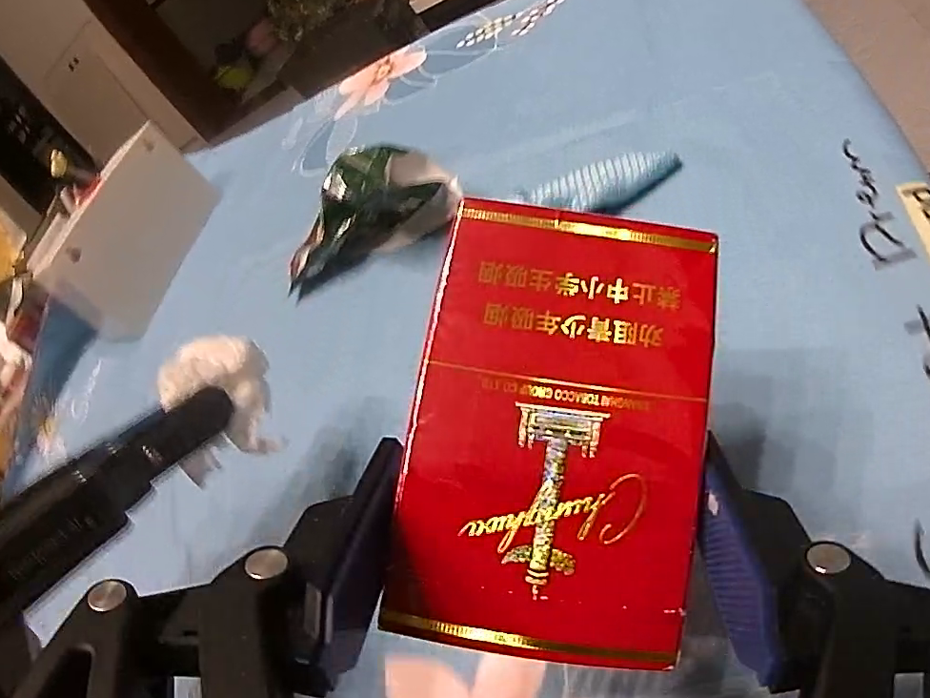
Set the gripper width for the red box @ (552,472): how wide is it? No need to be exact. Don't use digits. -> Five centimetres.
